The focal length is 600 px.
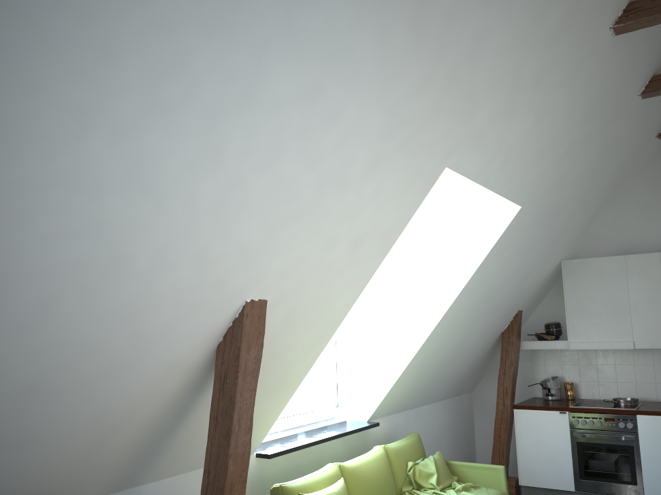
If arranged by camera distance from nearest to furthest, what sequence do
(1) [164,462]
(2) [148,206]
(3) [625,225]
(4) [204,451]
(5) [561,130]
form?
(2) [148,206]
(1) [164,462]
(4) [204,451]
(5) [561,130]
(3) [625,225]

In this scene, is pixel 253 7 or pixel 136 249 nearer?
pixel 253 7

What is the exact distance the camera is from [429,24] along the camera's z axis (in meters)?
2.48

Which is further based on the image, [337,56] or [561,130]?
[561,130]

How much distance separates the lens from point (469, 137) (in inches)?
130

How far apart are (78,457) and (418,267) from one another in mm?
3028

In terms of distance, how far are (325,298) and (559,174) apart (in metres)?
2.42

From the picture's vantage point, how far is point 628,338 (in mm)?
5832

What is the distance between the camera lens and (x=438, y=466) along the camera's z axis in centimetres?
484

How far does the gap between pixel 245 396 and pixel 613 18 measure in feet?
10.0

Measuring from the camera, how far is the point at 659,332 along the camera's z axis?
18.7 ft

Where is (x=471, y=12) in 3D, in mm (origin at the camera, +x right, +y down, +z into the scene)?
(613, -1024, 2627)

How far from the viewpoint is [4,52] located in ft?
4.73

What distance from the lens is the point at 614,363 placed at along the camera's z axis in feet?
20.7

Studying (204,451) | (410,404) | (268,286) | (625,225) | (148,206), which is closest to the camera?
(148,206)

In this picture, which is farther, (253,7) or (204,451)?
(204,451)

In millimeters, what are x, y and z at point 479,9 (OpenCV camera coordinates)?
(656, -1047, 2655)

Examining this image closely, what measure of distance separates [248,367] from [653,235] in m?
5.07

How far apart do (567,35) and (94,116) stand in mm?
2713

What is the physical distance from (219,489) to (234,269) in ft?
3.35

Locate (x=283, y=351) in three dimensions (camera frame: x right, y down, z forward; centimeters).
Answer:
(-26, 57, 331)

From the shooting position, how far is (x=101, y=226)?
6.39 ft

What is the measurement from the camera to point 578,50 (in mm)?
3577
